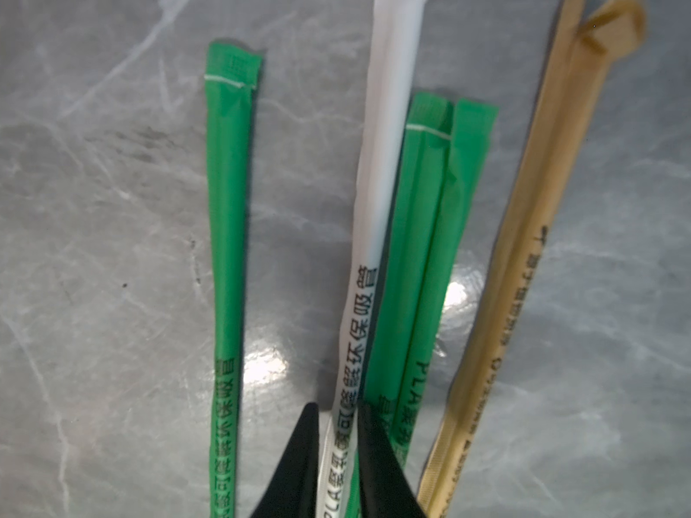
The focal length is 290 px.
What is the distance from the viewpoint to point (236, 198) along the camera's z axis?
0.269 feet

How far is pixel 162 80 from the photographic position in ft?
0.249

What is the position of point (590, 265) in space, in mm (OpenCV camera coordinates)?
(72, 2, 87)

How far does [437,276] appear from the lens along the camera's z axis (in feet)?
0.279

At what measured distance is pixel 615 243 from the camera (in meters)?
0.085

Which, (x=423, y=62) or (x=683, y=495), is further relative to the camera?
(x=683, y=495)

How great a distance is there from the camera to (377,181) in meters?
0.077

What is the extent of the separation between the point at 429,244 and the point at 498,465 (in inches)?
3.23

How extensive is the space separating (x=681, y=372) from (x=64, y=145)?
0.650 feet

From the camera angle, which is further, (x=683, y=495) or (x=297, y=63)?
(x=683, y=495)

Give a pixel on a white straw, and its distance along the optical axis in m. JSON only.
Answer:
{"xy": [385, 134], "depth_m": 0.074}

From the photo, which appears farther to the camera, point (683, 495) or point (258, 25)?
point (683, 495)

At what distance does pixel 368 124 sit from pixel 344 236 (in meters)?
0.029

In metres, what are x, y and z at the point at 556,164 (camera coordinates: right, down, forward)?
(0.055, -0.023, 0.077)

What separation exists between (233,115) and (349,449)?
10.8 cm

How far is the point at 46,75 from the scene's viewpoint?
0.250 ft

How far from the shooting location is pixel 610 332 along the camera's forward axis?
92 millimetres

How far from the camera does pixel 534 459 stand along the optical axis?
0.344 feet
